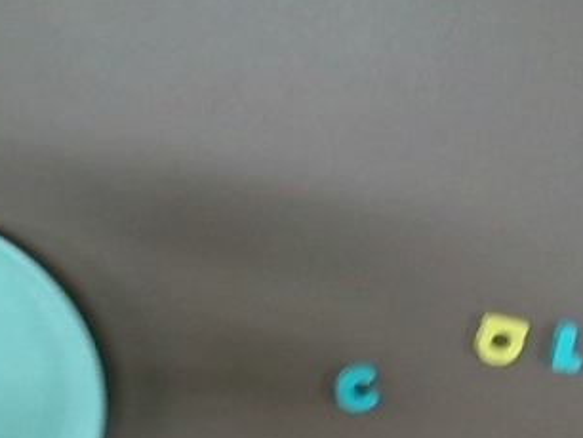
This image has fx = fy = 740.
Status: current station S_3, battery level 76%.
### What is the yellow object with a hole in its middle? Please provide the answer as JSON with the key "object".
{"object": "toy letter"}

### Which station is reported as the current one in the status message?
The current station is reported as S_3.

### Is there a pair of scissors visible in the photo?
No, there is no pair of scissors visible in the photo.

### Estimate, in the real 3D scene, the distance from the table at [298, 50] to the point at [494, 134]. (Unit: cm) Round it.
The distance is about 11 centimetres.

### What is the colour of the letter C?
Blue

